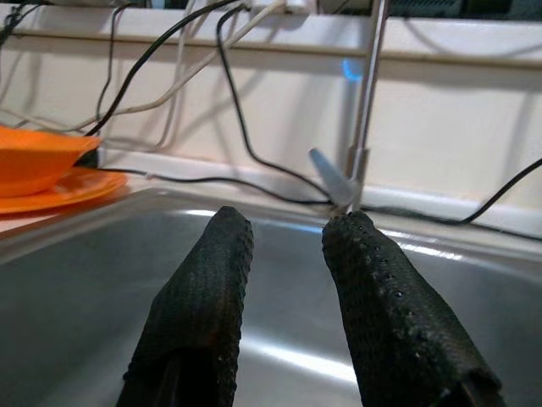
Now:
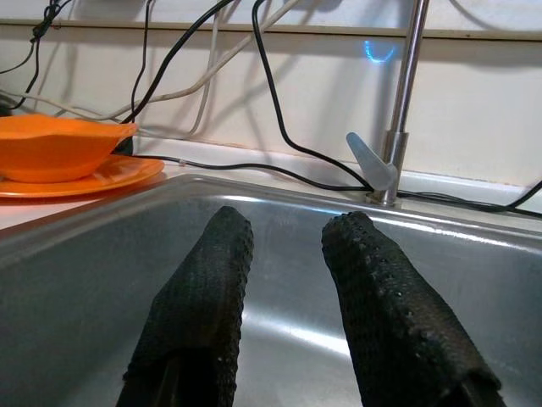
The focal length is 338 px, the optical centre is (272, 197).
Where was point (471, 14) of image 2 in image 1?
[426, 38]
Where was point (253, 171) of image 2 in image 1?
[220, 185]
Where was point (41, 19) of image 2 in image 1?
[2, 27]
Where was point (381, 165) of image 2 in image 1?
[344, 180]
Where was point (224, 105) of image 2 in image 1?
[192, 119]
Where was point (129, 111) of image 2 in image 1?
[95, 123]
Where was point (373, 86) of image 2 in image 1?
[337, 102]
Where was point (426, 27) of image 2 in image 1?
[384, 48]
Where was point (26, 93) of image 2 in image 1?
out of view
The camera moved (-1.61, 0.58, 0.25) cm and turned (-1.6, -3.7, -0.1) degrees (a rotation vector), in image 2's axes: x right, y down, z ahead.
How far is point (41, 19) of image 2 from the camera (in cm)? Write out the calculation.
Match in image 1: (2, 27)
Lens distortion: small
Without the rotation = (2, 27) rotated by (1.6, 3.7, 0.1) degrees = (33, 23)
Parallax in x = 33 - 41 = -8 px, too small to triangulate
Depth ~ 57.6 cm
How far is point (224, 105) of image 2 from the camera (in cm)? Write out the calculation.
Match in image 1: (192, 119)
Lens distortion: small
Without the rotation = (192, 119) rotated by (1.6, 3.7, 0.1) degrees = (214, 110)
Parallax in x = 214 - 224 = -10 px
Pixels from centre = 214 - 272 = -58 px
Depth = (focal length * move right - pixels from centre * move ahead) / parallax = (338 * (-1.61) - (-58) * 0.25) / (-10) = (-544.18 - (-14.5)) / (-10) = -529.68 / (-10) = 53.0 cm
